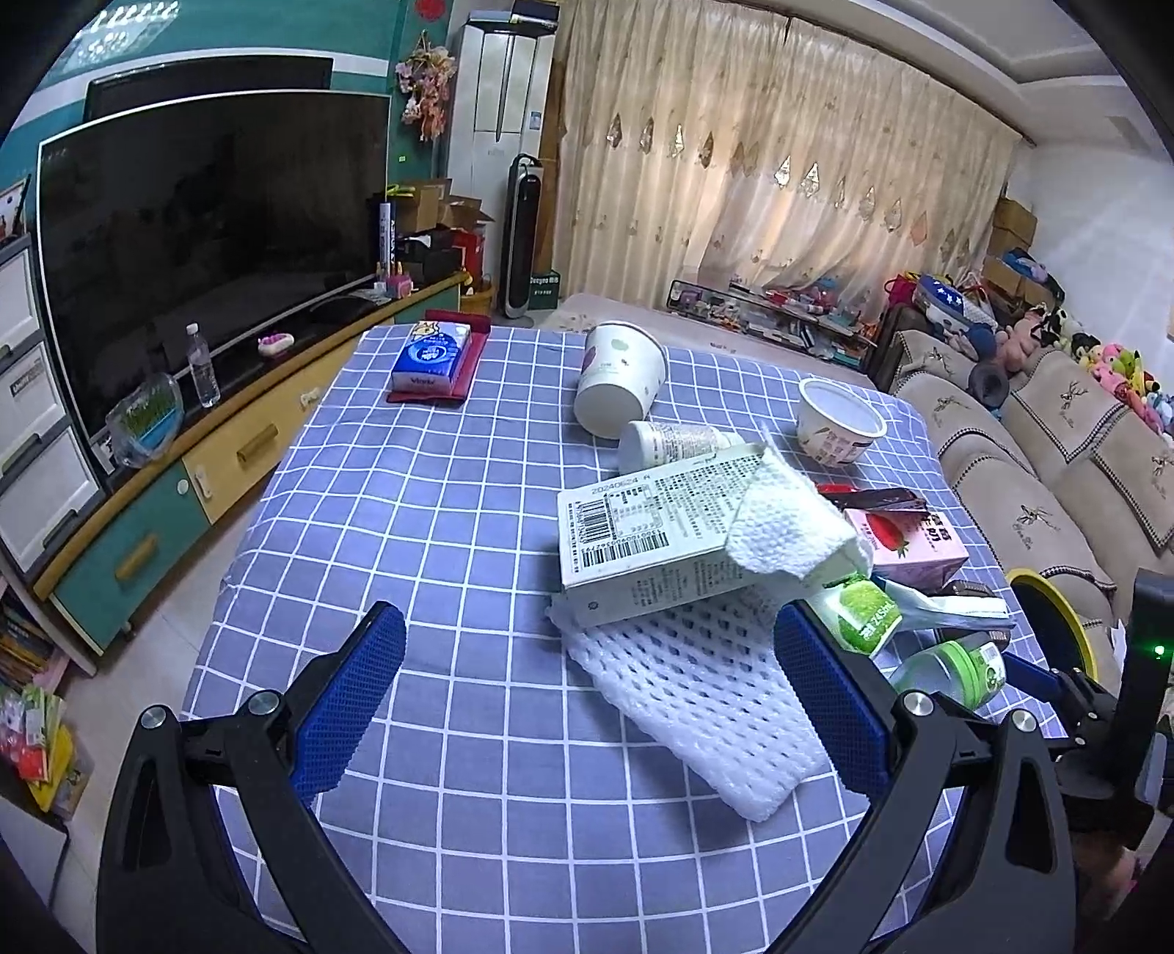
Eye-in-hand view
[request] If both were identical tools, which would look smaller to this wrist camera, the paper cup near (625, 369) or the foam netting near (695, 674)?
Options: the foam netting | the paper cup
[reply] the paper cup
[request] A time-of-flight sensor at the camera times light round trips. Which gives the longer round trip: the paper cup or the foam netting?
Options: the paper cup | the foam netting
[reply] the paper cup
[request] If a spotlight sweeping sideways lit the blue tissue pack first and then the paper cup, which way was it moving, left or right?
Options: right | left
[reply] right
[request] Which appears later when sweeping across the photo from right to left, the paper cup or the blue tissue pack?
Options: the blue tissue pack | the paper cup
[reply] the blue tissue pack
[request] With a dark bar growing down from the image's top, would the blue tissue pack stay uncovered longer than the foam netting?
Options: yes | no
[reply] no
